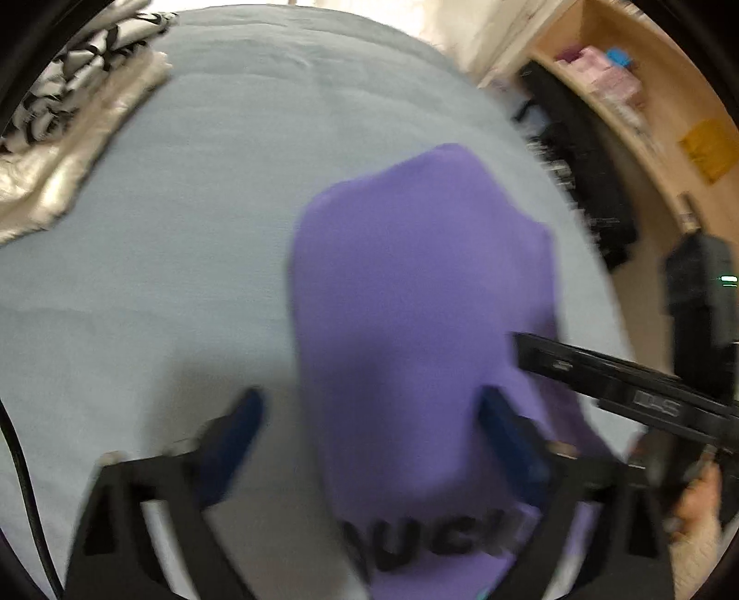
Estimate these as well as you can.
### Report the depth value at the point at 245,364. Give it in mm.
153 millimetres

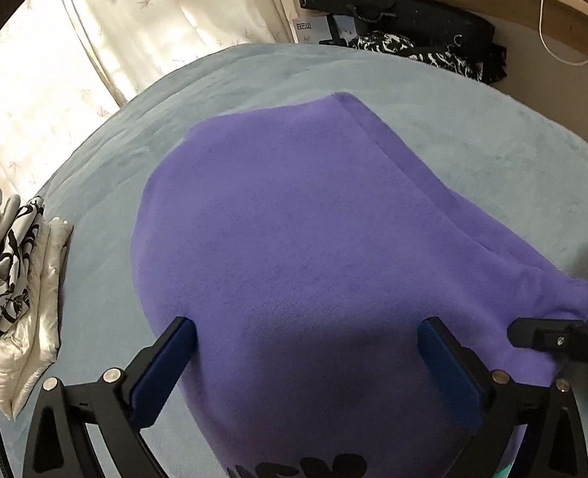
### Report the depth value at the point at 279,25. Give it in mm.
890 millimetres

